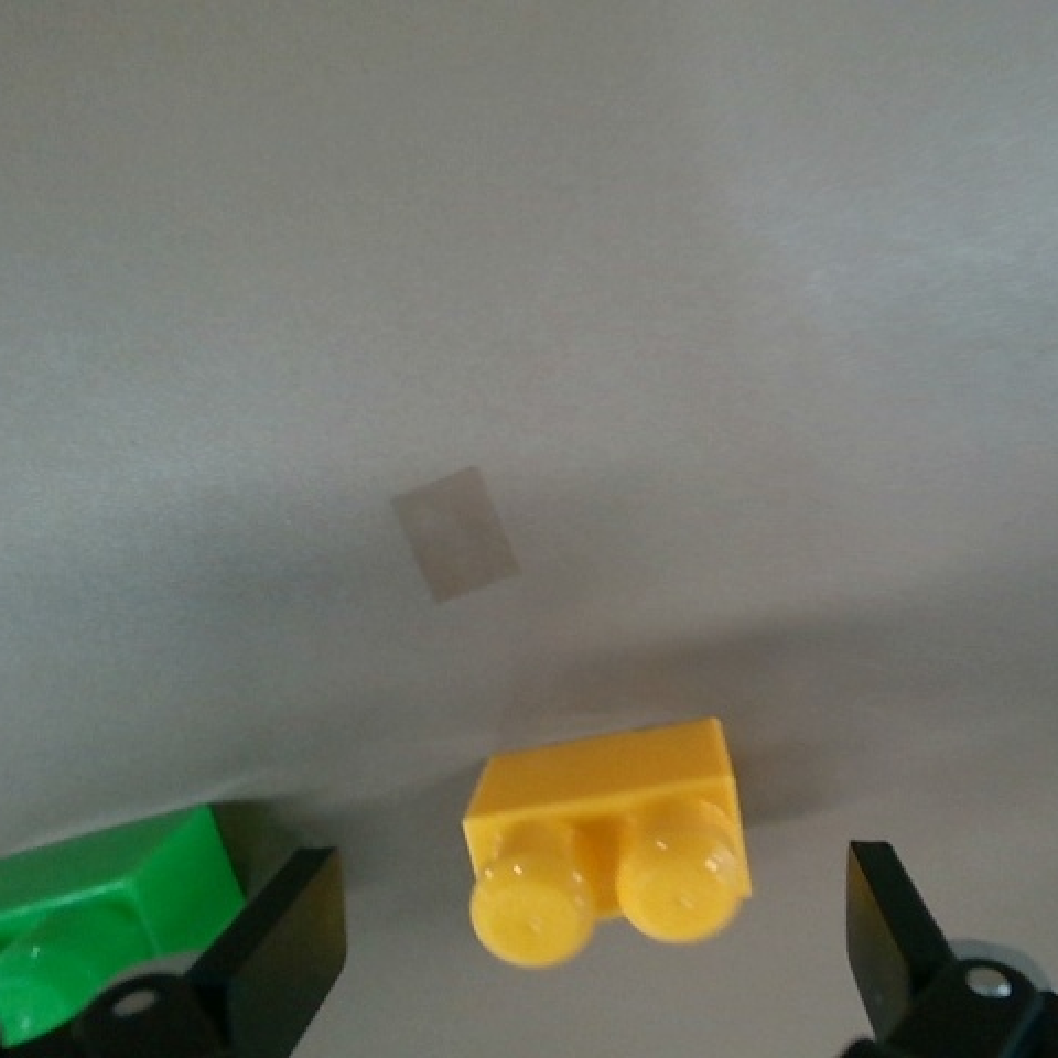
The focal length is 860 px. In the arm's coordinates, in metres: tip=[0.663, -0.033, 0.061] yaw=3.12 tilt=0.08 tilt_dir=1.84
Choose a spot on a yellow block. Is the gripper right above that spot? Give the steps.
Yellow block: at (609, 838)
Spot straight below the gripper: (606, 768)
Error right in the picture: about 0.001 m
Error up in the picture: about -0.013 m
Picture right, in the arm's axes = (cos(yaw), sin(yaw)) = (cos(3.12), sin(3.12)) = (-1.000, 0.022)
Picture up, in the arm's axes = (-sin(yaw), cos(yaw)) = (-0.022, -1.000)
Move = error right * picture right + error up * picture up = 0.001 * (-1.000, 0.022) + (-0.013) * (-0.022, -1.000) = (-0.001, 0.013) m
Goal = tip + move = (0.663, -0.033) + (-0.001, 0.013) = (0.662, -0.020) m
Distance to move = sqrt((-0.001)^2 + 0.013^2) = 0.013 m
Lined up (within 0.02 m)? 0.013 < 0.02, so yes
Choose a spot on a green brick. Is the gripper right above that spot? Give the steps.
Green brick: at (80, 913)
Spot straight below the gripper: (606, 768)
Error right in the picture: about -0.119 m
Error up in the picture: about -0.026 m
Picture right, in the arm's axes = (cos(yaw), sin(yaw)) = (cos(3.12), sin(3.12)) = (-1.000, 0.022)
Picture up, in the arm's axes = (-sin(yaw), cos(yaw)) = (-0.022, -1.000)
Move = error right * picture right + error up * picture up = -0.119 * (-1.000, 0.022) + (-0.026) * (-0.022, -1.000) = (0.120, 0.023) m
Goal = tip + move = (0.663, -0.033) + (0.120, 0.023) = (0.783, -0.010) m
Distance to move = sqrt(0.120^2 + 0.023^2) = 0.122 m
Lined up (within 0.02 m)? 0.122 >= 0.02, so no
